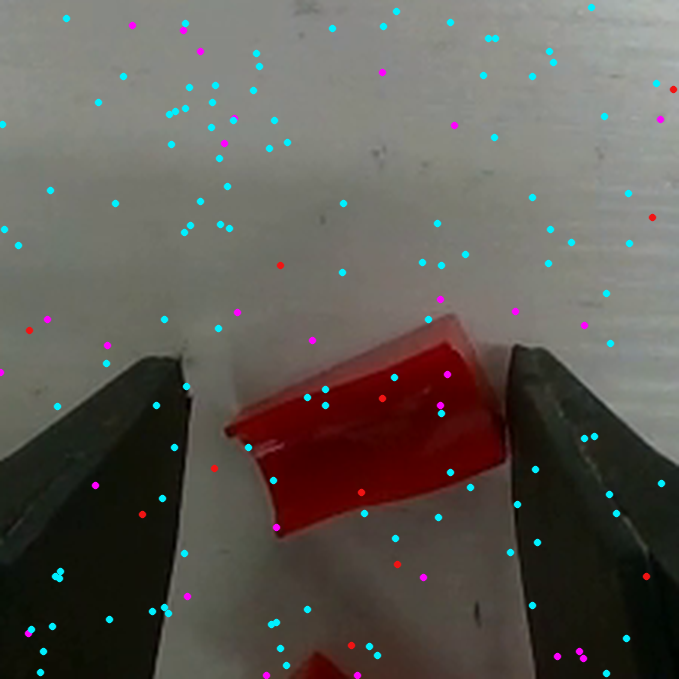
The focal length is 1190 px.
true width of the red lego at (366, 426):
18 mm
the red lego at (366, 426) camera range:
146 mm
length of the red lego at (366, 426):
31 mm
